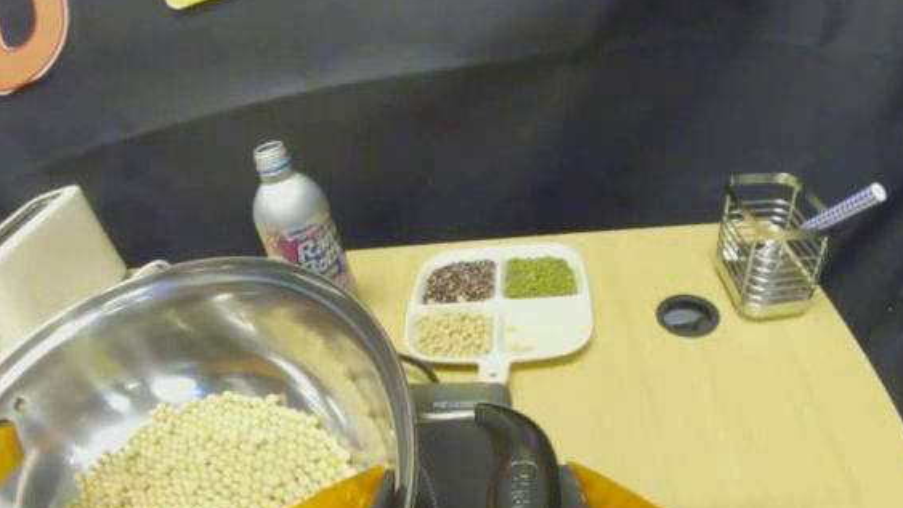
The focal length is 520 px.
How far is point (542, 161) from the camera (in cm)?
63.1
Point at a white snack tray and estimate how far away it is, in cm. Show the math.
Location: (542, 327)
Endpoints: (405, 320), (590, 307)
Span in pixels = sqrt((590 - 405)^2 + (320 - 307)^2) = 185 px
True span: about 16.4 cm
Depth = focal length * true span / span in pixels = 520 * 16.4 / 185 = 46.1 cm
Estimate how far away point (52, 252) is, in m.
0.477
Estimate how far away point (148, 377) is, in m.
0.233
